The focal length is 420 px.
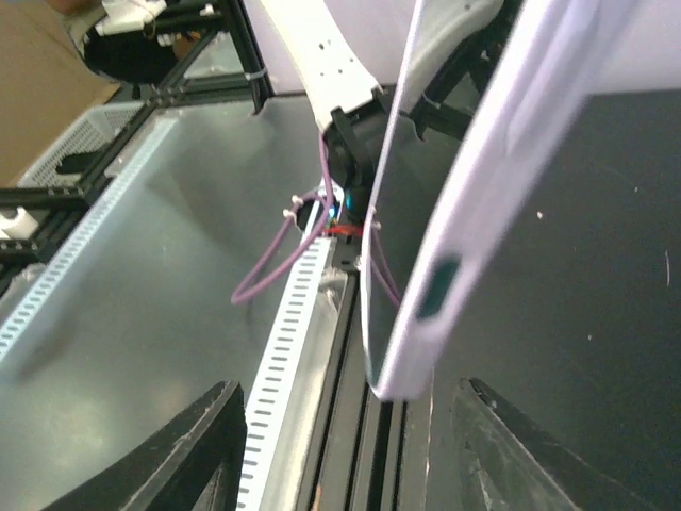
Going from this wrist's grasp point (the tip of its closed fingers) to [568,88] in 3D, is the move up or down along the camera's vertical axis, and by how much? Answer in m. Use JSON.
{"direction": "up", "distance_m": 0.054}

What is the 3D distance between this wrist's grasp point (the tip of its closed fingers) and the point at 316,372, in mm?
325

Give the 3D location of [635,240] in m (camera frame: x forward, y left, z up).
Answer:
(0.431, -0.313, 0.018)

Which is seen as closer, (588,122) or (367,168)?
(367,168)

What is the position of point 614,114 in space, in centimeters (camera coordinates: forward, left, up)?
(56.3, -38.0, 19.5)

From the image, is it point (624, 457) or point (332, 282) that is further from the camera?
point (332, 282)

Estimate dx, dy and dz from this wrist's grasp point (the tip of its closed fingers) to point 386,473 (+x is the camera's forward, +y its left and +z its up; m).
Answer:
(0.247, -0.039, -0.145)

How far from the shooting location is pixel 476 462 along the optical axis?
8.0 centimetres

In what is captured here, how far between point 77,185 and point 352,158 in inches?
20.57

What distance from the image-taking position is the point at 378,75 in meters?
0.724

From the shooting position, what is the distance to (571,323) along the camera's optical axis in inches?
15.28

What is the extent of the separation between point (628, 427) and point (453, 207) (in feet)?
1.187

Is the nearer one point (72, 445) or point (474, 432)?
point (474, 432)

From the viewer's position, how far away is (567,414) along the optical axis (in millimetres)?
339

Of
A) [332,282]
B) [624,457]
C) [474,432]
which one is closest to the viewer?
[474,432]

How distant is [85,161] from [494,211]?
47.45 inches

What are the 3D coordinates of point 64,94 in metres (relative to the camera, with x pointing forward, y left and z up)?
(2.976, 1.966, 1.175)

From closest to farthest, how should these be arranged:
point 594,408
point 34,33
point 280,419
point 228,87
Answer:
point 594,408 < point 280,419 < point 228,87 < point 34,33

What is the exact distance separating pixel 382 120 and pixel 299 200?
191mm

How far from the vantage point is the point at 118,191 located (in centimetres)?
68.7

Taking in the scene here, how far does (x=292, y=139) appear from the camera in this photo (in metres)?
0.677

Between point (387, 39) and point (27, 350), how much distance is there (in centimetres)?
67.8

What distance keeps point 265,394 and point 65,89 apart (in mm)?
3469

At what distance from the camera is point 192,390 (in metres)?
0.424

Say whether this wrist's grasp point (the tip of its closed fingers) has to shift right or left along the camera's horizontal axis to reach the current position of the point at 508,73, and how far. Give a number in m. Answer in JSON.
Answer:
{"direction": "right", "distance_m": 0.019}

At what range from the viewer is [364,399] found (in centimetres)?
38.6

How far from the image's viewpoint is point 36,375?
47.6 centimetres
